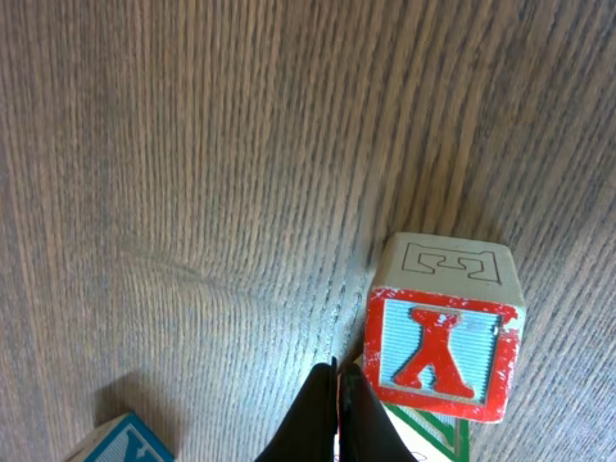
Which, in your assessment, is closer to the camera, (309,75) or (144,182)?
(309,75)

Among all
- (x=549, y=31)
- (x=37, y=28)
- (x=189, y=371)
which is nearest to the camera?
(x=549, y=31)

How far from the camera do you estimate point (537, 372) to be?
110 mm

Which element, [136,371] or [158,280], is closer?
[158,280]

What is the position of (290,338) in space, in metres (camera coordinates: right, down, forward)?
(-0.005, 0.034, 0.133)

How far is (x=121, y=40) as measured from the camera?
115 millimetres

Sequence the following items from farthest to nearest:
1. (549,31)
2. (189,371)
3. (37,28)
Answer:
(189,371) → (37,28) → (549,31)

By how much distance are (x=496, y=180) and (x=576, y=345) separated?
0.050 metres

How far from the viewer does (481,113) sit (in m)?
0.092

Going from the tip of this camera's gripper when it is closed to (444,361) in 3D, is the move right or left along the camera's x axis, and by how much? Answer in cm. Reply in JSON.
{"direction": "right", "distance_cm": 2.1}

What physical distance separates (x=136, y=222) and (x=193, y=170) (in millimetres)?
30

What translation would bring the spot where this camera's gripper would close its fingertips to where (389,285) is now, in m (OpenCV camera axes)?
(0.010, -0.024, -0.012)

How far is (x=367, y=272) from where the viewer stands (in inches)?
4.56

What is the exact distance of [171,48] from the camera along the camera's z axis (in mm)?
111

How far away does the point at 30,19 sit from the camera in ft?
0.400

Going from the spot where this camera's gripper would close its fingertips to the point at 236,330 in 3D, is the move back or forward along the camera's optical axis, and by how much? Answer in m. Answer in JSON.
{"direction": "forward", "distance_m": 0.045}

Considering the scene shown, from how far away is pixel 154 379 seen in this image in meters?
0.161

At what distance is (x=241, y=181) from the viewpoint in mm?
118

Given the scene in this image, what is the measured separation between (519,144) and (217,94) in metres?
0.076

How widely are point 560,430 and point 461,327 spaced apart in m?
0.067

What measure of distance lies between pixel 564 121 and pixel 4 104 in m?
0.159

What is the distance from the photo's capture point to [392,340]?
0.281ft

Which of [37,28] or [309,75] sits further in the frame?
[37,28]

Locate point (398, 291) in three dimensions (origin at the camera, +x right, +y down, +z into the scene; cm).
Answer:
(1.8, 1.2, 8.2)

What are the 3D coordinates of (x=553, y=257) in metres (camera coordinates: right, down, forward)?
(0.060, 0.006, 0.098)

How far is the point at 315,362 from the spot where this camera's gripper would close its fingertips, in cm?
4.0

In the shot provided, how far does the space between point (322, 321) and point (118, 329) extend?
80 mm
